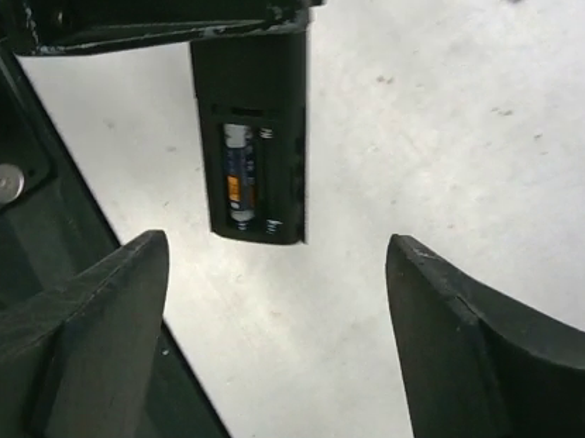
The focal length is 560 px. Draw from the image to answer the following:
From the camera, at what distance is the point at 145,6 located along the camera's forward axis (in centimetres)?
16.1

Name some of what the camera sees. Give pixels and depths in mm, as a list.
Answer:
- dark base rail (50,192): 405 mm
- remote control (254,142): 197 mm

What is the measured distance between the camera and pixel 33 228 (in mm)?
405

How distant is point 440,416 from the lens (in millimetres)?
105

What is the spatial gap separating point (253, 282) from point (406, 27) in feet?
0.66

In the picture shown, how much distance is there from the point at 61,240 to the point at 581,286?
35.0 centimetres

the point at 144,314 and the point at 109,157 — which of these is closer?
the point at 144,314

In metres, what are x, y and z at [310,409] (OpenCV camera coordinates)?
(0.012, 0.121, 0.365)

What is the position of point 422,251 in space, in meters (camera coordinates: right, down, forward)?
(0.030, 0.007, 0.129)

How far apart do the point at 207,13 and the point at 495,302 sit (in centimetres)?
11.6

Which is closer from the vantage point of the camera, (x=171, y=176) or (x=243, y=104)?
(x=243, y=104)

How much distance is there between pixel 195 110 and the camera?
391mm

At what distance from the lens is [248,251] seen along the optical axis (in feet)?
1.24

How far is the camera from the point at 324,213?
14.63 inches

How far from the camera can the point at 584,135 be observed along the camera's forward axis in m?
0.35

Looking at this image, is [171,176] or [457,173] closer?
[457,173]

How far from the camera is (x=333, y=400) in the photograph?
0.36 metres

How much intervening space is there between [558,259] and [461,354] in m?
0.29
